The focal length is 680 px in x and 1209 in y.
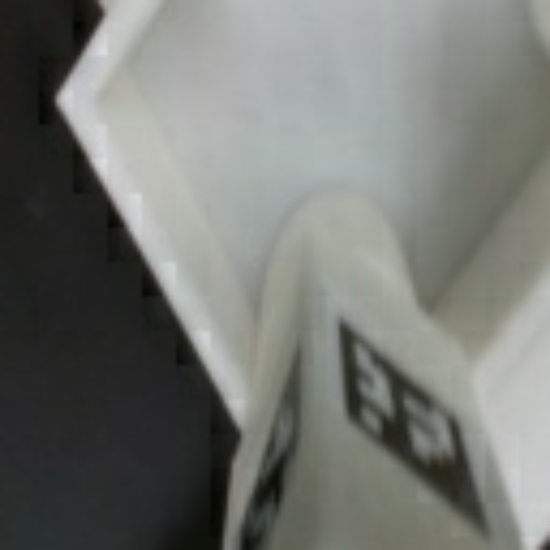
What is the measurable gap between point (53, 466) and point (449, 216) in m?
0.09

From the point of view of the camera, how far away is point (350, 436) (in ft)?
0.25

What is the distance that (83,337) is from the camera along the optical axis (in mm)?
153

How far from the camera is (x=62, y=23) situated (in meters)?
0.14

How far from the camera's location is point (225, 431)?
0.16m

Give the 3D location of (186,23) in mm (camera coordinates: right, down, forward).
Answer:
(-17, -28, 139)

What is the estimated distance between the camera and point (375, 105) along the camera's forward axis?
0.14m

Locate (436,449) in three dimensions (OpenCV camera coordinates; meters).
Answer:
(0.021, 0.013, 0.086)

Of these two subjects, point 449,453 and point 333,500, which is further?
point 449,453

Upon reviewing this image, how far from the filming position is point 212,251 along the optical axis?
0.14 meters

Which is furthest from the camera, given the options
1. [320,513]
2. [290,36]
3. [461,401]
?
[290,36]

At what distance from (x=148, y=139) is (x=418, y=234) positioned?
0.06m

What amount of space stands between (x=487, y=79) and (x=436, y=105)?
0.036 feet

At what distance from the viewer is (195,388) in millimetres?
154

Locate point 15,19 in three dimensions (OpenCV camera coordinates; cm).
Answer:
(-5.2, -2.9, 14.1)

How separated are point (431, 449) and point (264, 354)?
4.3cm

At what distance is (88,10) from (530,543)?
0.341 ft

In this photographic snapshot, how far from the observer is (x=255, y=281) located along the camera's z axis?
0.15 metres

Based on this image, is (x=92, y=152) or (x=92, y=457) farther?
(x=92, y=457)

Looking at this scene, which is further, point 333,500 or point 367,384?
point 367,384

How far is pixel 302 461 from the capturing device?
7.4 centimetres

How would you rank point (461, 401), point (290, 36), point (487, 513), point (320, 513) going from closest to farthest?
point (320, 513)
point (487, 513)
point (461, 401)
point (290, 36)

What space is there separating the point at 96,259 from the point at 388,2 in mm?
69
